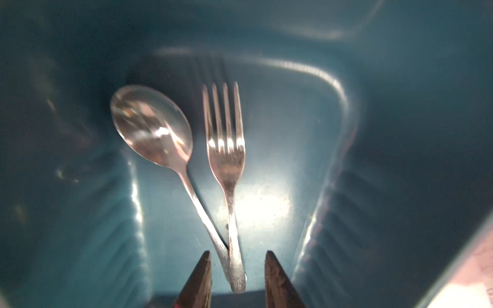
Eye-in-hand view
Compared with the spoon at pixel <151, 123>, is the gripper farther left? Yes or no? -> no
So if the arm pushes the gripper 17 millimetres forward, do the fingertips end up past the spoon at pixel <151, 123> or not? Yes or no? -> no
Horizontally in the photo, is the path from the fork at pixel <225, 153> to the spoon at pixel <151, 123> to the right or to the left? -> left
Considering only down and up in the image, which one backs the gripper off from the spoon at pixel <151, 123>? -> down
